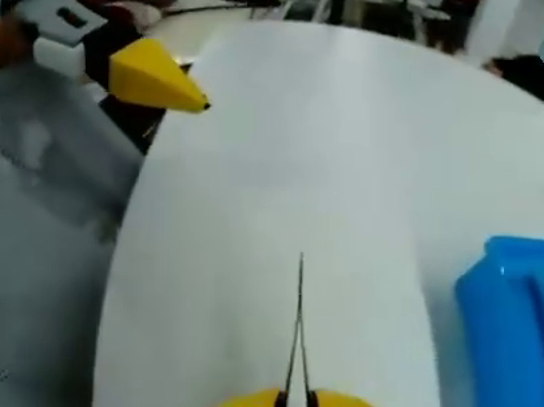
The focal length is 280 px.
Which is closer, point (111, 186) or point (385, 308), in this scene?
point (385, 308)

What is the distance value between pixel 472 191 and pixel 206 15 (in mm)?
4040

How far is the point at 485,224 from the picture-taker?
0.205 m

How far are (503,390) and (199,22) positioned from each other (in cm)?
380.4

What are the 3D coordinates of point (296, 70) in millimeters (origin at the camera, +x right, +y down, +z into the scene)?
(29, -185, 356)

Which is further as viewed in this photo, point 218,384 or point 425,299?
point 425,299

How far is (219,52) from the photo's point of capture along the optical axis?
39.7cm

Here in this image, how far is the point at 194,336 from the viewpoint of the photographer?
14.4cm

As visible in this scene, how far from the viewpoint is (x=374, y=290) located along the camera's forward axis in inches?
6.50

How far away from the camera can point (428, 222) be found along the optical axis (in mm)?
202

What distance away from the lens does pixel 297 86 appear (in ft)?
1.063

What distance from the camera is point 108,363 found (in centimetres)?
12.9

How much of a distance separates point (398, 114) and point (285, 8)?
192.3 centimetres

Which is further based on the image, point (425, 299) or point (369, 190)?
point (369, 190)

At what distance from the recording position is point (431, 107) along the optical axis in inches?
12.88

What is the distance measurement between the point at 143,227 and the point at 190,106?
0.114 meters

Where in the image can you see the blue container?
(531,358)

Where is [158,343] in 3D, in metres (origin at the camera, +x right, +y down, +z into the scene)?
(-0.068, 0.079, 0.140)
